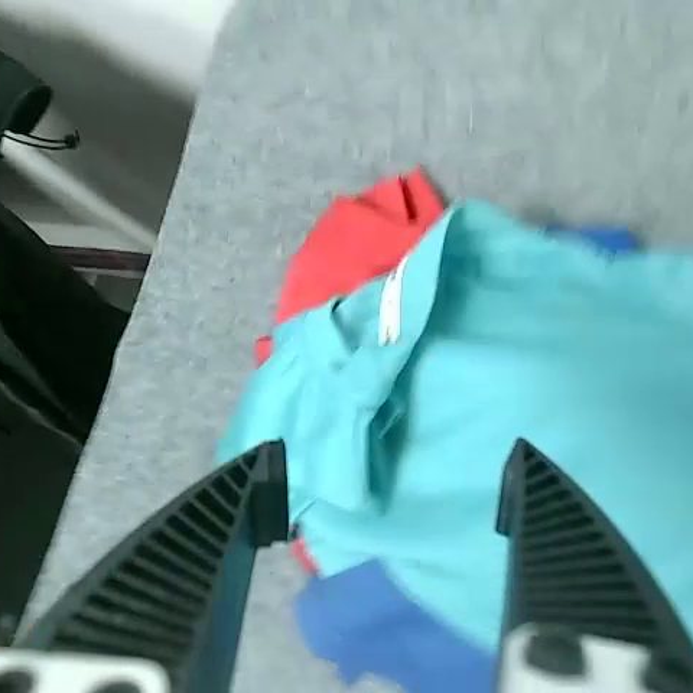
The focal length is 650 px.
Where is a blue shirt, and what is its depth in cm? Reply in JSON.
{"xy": [357, 628], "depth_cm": 28.6}
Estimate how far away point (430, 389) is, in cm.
25.8
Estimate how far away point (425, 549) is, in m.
0.248
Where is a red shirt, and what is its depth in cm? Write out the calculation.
Position in the image: (351, 246)
Opposite edges: (285, 279), (436, 194)
Span in pixels = √((436 - 285)² + (279 - 194)²) = 173 px
Real span ≈ 10.0 cm
Depth = focal length × real span / span in pixels = 650 × 10.0 / 173 = 37.6 cm
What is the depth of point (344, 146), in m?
0.421
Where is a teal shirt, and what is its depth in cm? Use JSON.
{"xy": [588, 391], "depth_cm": 22.8}
